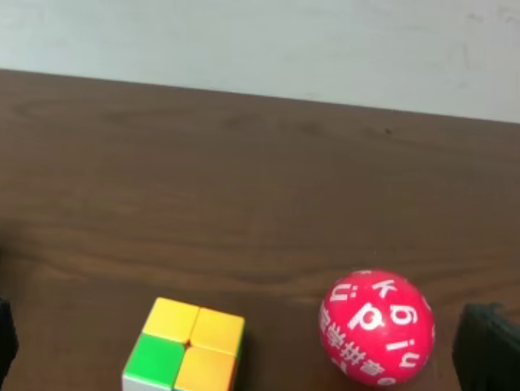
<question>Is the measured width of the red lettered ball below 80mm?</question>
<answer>Yes</answer>
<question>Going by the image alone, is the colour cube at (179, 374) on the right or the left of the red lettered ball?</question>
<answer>left</answer>
